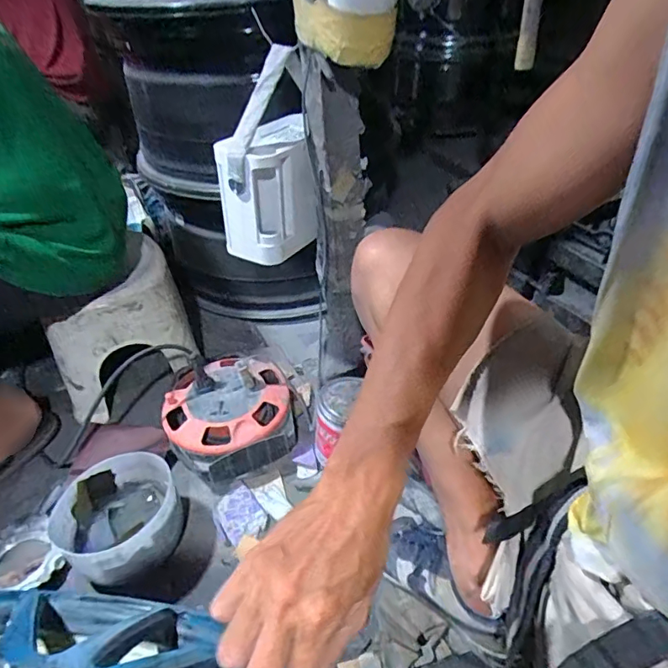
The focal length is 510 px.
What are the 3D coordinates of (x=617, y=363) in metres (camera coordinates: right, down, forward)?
(0.193, 0.020, 0.347)

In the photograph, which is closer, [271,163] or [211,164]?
[271,163]

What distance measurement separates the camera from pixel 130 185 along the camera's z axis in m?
1.104

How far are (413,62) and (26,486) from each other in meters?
1.385

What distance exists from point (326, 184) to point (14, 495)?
679 mm

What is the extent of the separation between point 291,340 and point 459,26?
41.96 inches

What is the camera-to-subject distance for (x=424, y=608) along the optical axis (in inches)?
24.61

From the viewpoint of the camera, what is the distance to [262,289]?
1.059 m

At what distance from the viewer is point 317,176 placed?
677mm

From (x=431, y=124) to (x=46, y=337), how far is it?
1.224 meters

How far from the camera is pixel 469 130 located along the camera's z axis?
1.621 m

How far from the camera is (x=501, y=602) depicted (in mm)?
474

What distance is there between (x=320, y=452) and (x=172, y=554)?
0.824 feet

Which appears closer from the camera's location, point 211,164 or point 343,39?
point 343,39

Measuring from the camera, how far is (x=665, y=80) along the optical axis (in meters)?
0.236

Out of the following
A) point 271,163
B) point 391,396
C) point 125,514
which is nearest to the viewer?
point 391,396

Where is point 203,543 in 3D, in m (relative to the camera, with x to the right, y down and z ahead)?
(-0.188, 0.301, 0.729)

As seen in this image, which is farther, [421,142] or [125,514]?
[421,142]

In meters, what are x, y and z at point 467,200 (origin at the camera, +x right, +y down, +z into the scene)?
(0.102, -0.102, 0.390)

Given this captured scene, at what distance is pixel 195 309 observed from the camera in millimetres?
1096

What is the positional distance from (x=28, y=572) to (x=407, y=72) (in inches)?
56.16

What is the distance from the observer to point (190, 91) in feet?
2.658

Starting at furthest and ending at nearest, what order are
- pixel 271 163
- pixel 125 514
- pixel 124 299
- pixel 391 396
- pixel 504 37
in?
1. pixel 504 37
2. pixel 124 299
3. pixel 125 514
4. pixel 271 163
5. pixel 391 396
